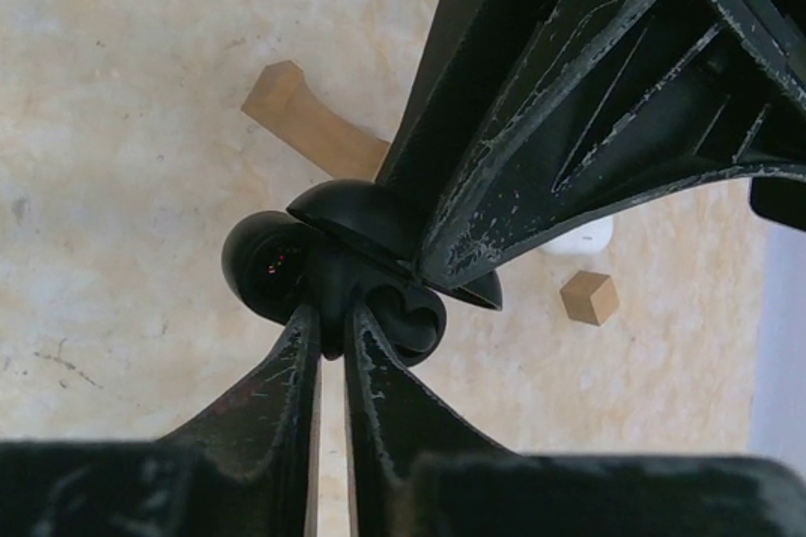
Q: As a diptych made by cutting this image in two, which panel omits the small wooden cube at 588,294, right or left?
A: Left
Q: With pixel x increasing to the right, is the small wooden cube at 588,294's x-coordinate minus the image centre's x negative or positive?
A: Positive
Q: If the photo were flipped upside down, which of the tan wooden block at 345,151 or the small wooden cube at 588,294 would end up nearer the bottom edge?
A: The tan wooden block
